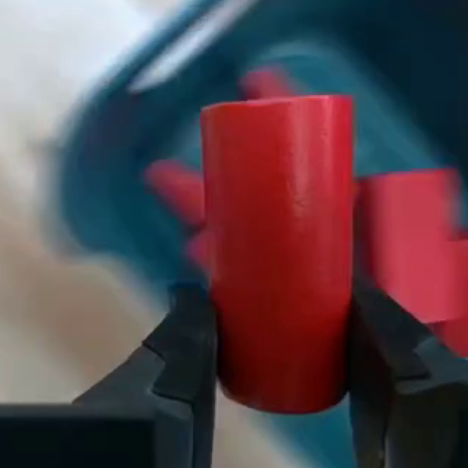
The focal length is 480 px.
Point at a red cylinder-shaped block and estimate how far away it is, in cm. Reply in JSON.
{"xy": [277, 141], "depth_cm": 7.9}
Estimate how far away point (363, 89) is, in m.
0.21
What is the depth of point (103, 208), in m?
0.17
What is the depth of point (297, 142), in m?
0.08
